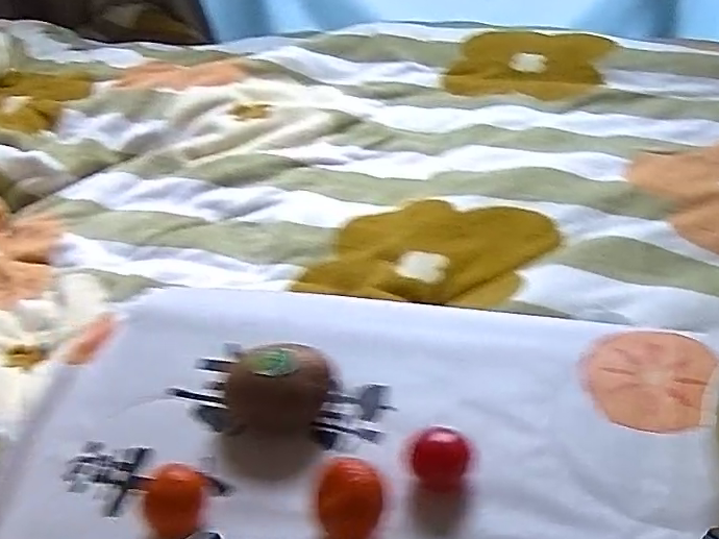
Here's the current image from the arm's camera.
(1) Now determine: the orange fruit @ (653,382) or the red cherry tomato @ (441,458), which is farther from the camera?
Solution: The orange fruit
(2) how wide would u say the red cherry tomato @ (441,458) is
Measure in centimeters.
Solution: 3.0 cm
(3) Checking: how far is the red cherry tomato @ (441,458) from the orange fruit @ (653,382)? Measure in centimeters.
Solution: 13.6 cm
